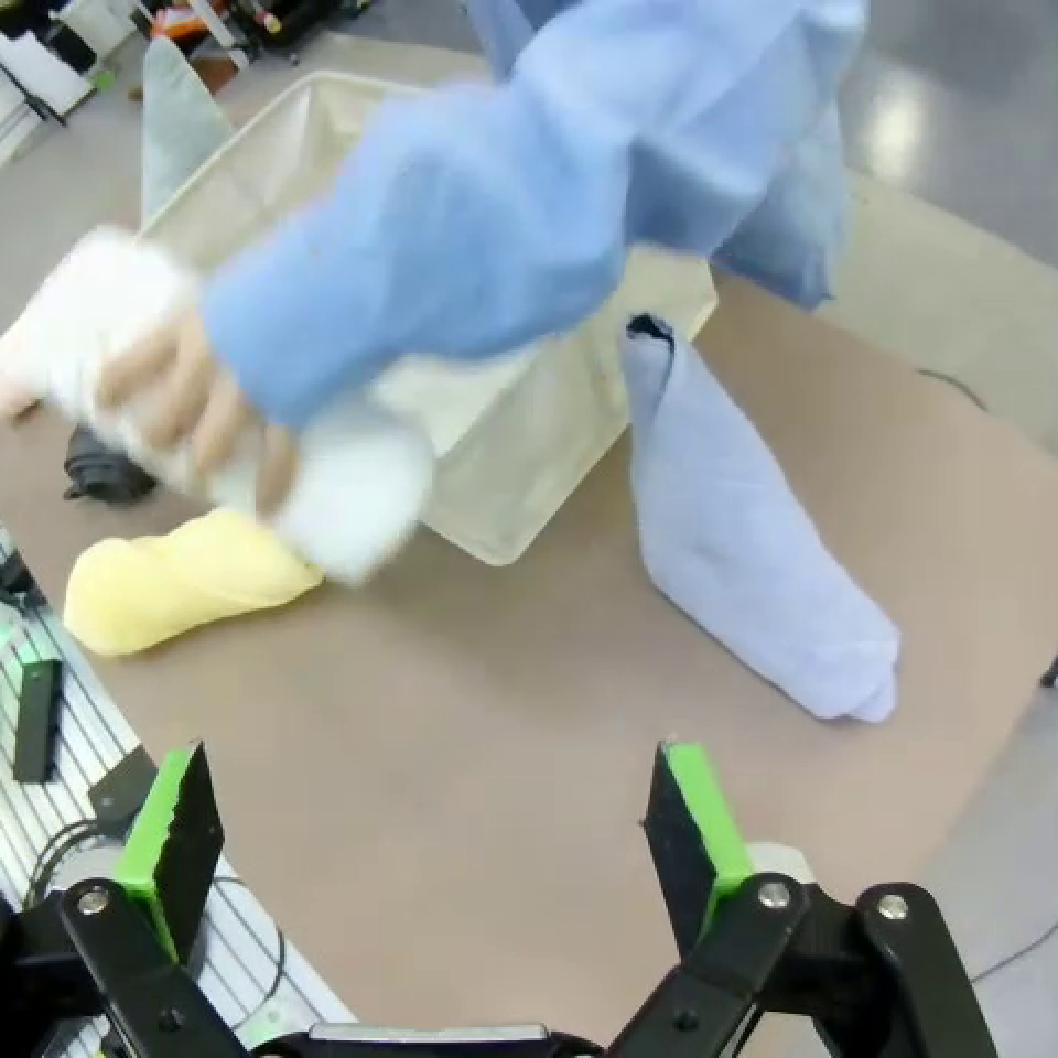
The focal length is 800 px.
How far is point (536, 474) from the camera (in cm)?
51.4
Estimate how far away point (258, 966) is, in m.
0.67
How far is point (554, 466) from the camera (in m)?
0.52
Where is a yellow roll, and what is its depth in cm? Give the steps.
Position in the image: (137, 594)
Edges: (171, 534), (201, 625)
Size in the image = √((201 − 171)² + (625 − 534)²) = 96 px
Real size ≈ 7.6 cm
Distance from the camera = focal length × real size ÷ size in the image = 800 × 7.6 ÷ 96 = 63.3 cm
